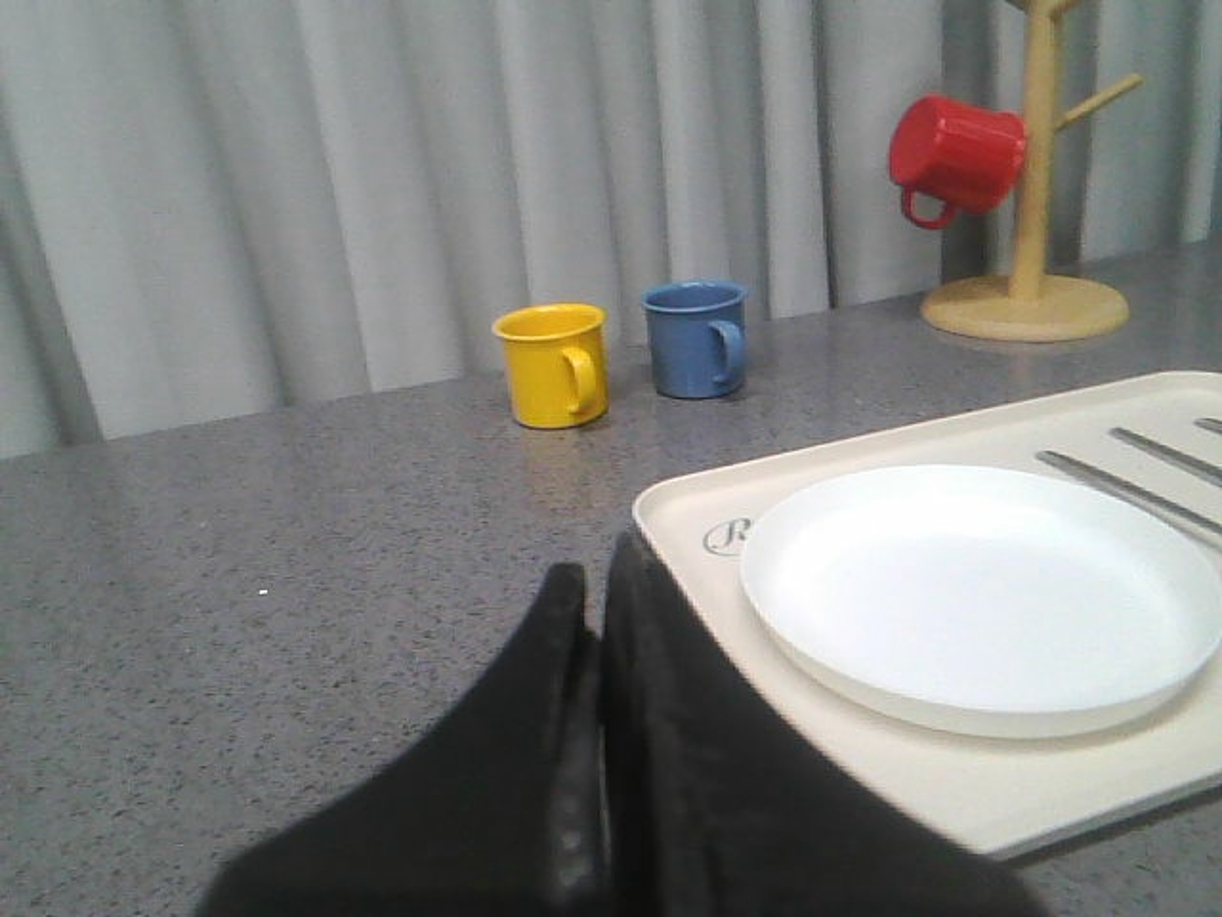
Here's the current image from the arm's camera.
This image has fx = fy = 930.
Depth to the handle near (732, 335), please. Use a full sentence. The distance from the camera to the handle near (732, 335) is 25 in.
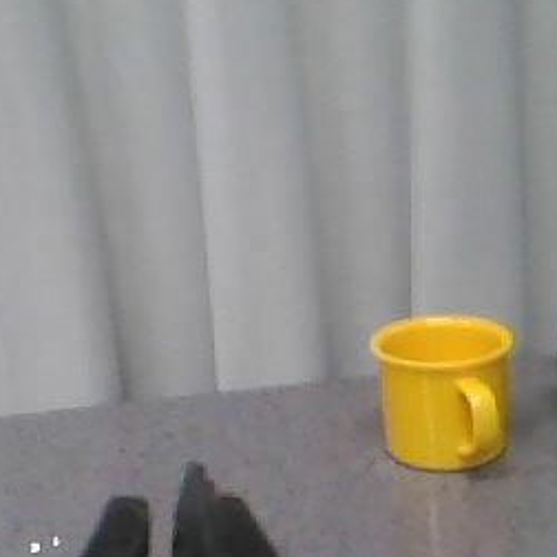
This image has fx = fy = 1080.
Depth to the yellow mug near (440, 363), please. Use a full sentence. The distance from the camera to the yellow mug near (440, 363) is 25 in.
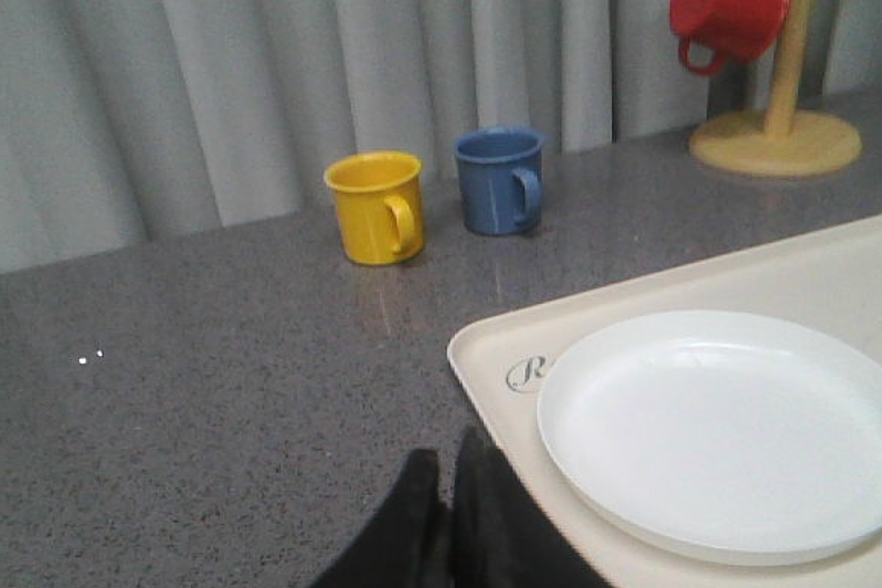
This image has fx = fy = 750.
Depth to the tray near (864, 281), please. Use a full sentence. The distance from the camera to the tray near (864, 281) is 20 in.
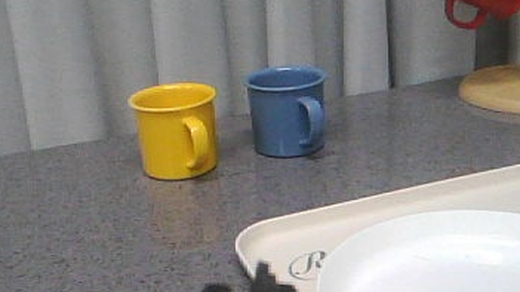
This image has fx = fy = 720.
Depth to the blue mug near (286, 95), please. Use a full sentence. The distance from the camera to the blue mug near (286, 95) is 25 in.
